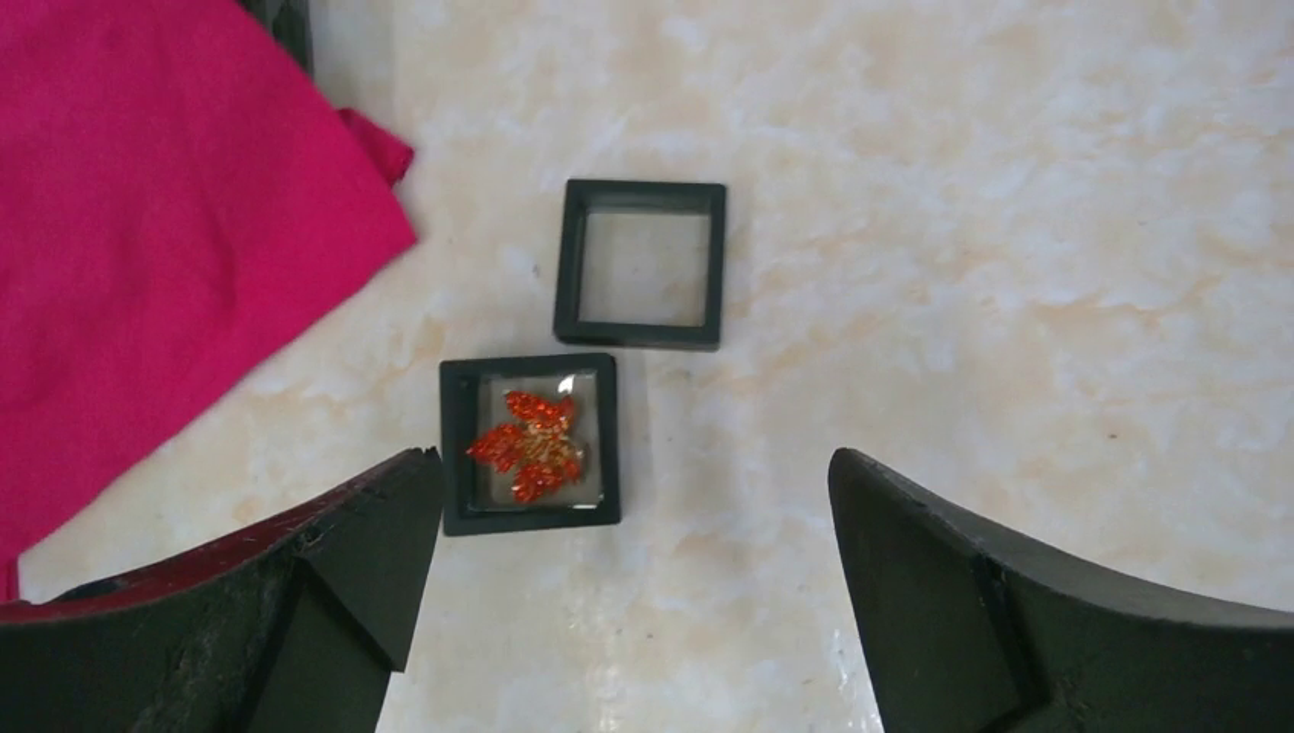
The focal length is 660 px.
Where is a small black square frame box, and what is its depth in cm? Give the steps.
Position in the image: (568, 374)
Edges: (441, 447), (617, 440)
Span in pixels = sqrt((617 - 441)**2 + (447 - 440)**2) = 176 px
Real span ~ 7.1 cm
Depth = focal length * real span / span in pixels = 660 * 7.1 / 176 = 26.6 cm
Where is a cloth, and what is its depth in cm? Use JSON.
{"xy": [203, 220], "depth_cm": 29.0}
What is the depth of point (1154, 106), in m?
0.286
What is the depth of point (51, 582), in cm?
29.5
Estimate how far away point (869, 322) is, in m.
0.281
